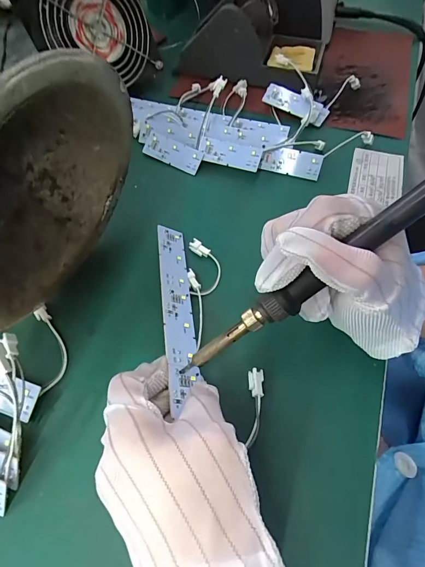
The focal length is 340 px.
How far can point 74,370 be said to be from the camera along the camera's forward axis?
0.837 ft

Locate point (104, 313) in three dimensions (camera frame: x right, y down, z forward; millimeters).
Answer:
(-87, 24, 277)

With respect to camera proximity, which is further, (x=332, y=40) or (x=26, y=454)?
(x=332, y=40)

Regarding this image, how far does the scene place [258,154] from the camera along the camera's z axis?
34.0 cm

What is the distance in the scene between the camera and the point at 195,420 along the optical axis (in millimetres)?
172

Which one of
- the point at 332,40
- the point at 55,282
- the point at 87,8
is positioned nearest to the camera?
the point at 55,282

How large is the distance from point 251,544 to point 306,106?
39.2cm

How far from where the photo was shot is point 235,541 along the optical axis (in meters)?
0.134

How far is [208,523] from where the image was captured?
137 millimetres

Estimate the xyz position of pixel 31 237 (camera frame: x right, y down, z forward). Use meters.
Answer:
(-0.141, -0.036, 0.269)

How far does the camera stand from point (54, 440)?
23.0 centimetres

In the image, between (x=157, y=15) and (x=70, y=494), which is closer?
(x=70, y=494)

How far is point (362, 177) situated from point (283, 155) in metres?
0.084

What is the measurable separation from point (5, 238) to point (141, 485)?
0.667 ft

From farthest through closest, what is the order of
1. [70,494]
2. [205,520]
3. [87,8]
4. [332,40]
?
[332,40] > [87,8] > [70,494] > [205,520]

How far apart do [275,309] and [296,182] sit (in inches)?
8.03

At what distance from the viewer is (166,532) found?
13.7cm

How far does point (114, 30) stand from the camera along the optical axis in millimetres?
379

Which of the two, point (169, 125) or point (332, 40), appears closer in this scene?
point (169, 125)

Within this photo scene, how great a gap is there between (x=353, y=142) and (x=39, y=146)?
0.290 meters

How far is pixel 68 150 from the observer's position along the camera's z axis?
0.847ft

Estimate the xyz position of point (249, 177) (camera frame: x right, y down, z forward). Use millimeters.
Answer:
(37, -106, 343)

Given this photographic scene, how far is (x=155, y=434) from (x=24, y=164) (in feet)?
0.731
